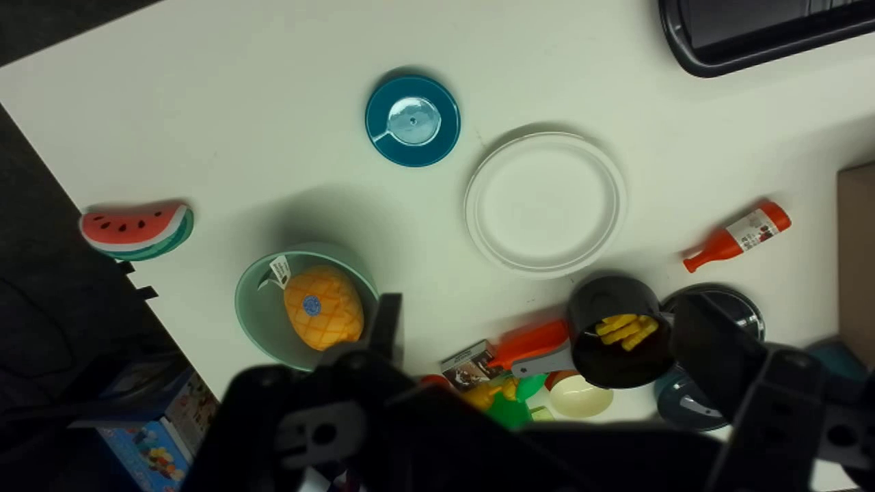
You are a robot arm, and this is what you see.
If this picture were rotated 90 degrees counterclockwise, which of the red bottle at (763,223) or the orange toy pineapple would be further left?
Answer:
The red bottle.
If the length of the orange toy pineapple is found by multiplying the length of the white plate at (545,197) by some factor, would a factor bigger than 1 be wrong?
Answer:
Yes.
Suppose the right side of the image were blacked out. Would the red bottle at (763,223) be hidden?
Answer:
Yes.
If the arm slides the red bottle at (763,223) to the right in the image, does that move it away from or toward the orange toy pineapple?
Answer:
Away from.
If objects in the photo were listed from top to bottom, which of the orange toy pineapple or the red bottle at (763,223) would come later?
Answer:
The orange toy pineapple.
